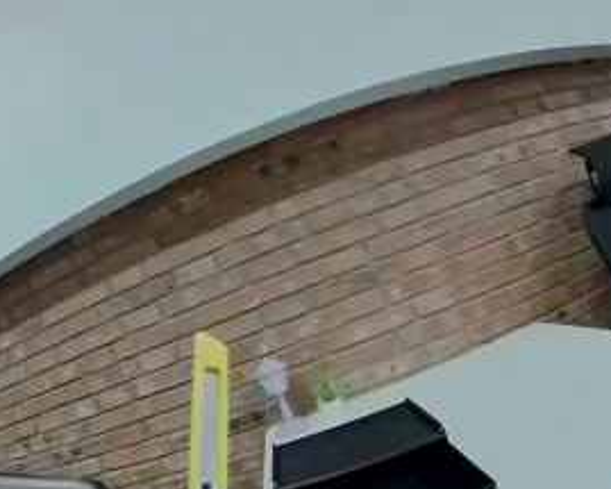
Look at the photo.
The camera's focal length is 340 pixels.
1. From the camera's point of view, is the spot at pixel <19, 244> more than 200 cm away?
no
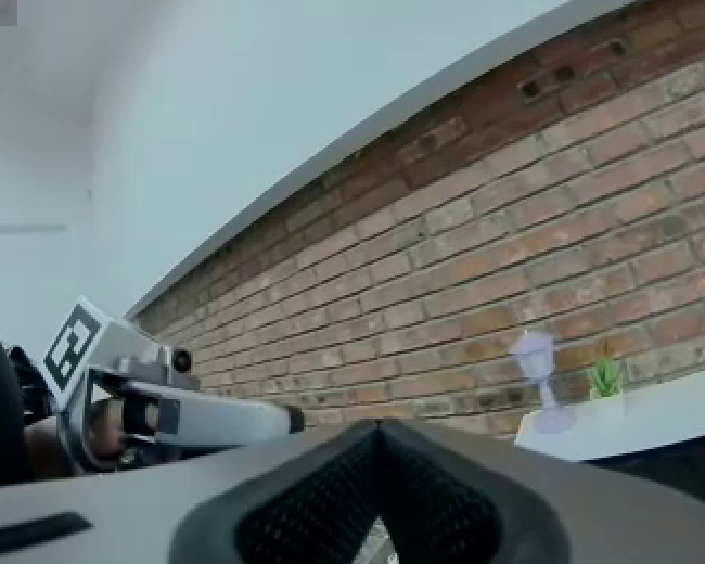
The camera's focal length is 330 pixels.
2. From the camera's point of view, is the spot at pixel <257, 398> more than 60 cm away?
yes
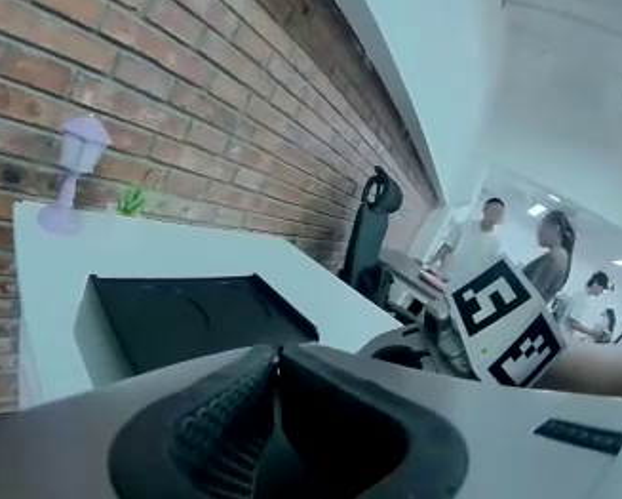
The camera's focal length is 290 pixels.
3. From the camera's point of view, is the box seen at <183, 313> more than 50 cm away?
no
